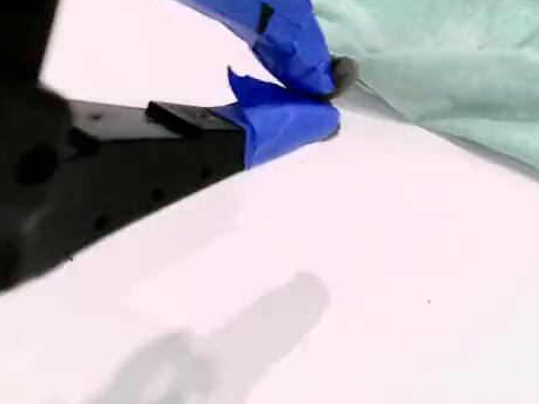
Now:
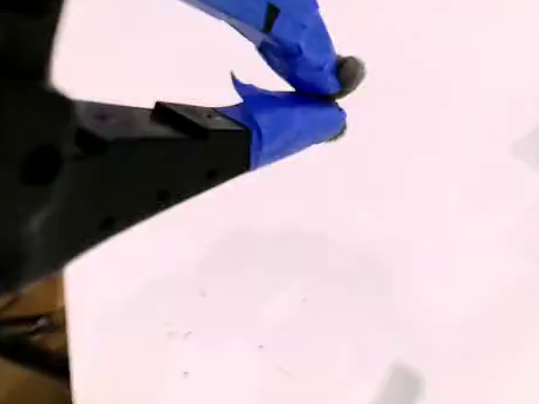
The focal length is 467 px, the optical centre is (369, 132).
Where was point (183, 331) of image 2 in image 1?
out of view
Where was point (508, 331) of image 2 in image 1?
[236, 185]
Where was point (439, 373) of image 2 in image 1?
[156, 225]
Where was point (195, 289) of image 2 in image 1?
out of view
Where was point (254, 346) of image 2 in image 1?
out of view
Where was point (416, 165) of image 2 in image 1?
[190, 45]
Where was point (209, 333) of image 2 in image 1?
out of view
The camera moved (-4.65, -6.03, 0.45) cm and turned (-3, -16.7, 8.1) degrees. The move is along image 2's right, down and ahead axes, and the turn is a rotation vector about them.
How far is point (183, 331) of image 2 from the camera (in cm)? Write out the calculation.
Same point in image 1: out of view, so can't triangulate
Estimated depth ≈ 22.9 cm
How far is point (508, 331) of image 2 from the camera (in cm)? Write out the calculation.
Same point in image 1: (236, 185)
Lens distortion: small
With the camera's turn undone = (236, 185) rotated by (3, 16.7, -8.1) degrees = (382, 167)
Parallax in y = 167 - 331 = -164 px
Pixels from centre = 167 - 132 = 35 px
Depth = (focal length × move down - pixels from centre × move ahead) / parallax = (467 × (-6.03) - 35 × 0.45) / (-164) = (-2816.01 - 15.75) / (-164) = -2831.76 / (-164) = 17.3 cm
